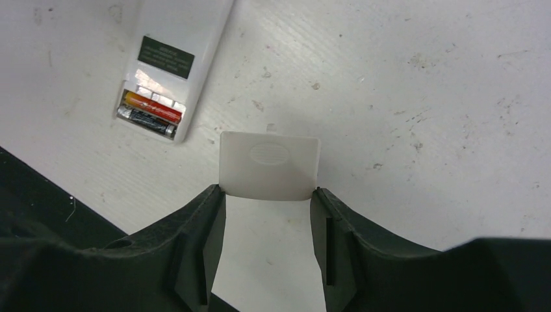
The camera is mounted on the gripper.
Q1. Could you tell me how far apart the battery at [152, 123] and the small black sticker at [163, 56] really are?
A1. 4.8cm

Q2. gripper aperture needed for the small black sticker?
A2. 1.7cm

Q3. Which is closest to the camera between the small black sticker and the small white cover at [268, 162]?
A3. The small white cover

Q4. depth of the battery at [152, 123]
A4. 20.5cm

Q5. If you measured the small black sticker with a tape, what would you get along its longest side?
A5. 3.6cm

